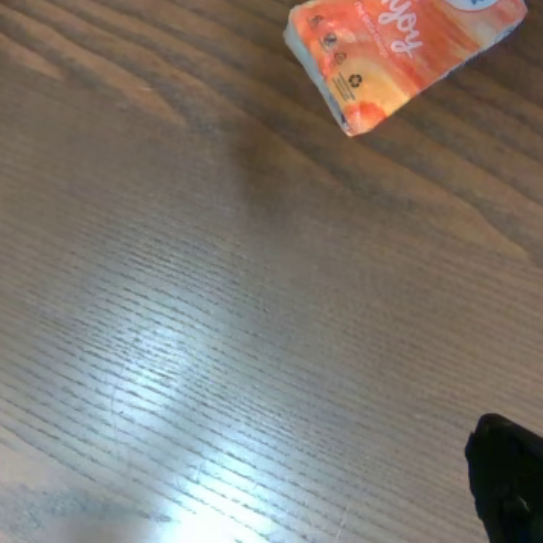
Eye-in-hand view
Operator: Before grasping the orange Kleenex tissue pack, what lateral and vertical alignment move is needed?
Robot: right by 5.6 cm and up by 6.6 cm
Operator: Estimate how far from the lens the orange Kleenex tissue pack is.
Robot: 17.7 cm
